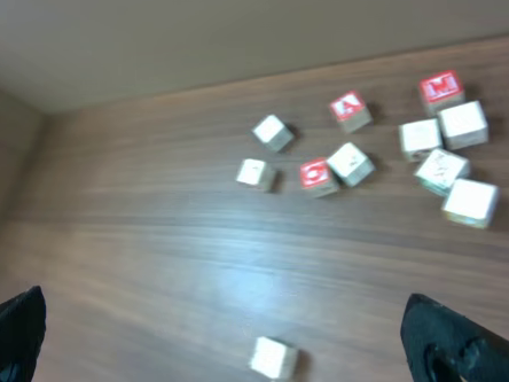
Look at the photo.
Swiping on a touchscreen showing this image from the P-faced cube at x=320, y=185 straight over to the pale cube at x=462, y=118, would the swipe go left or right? right
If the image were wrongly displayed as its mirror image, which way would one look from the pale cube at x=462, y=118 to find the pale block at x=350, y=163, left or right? right
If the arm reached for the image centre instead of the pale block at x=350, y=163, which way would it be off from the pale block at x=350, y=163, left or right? left
